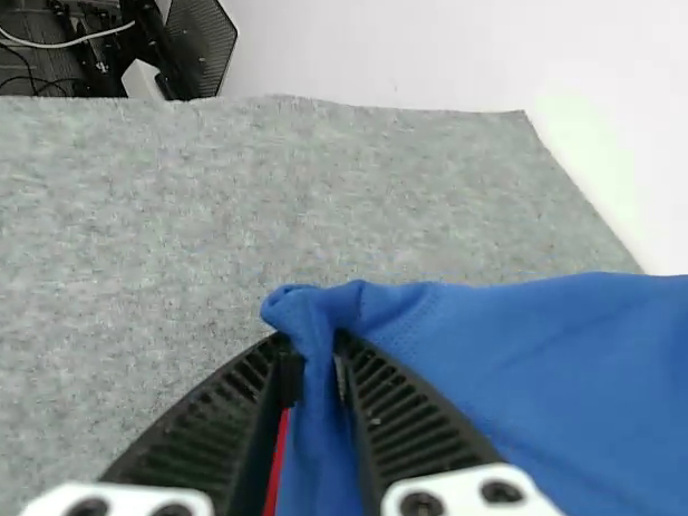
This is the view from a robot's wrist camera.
Q: Measured from the camera, is point <225, 52> farther than point <141, 33>?
A: no
Q: How far into the scene is point <42, 19>, counting from the camera? Tell me briefly.
A: Approximately 1.324 m.
Q: Please tell me the depth of point <17, 411> as seen from the camera. Tell me briefly.
A: It's about 0.202 m away.
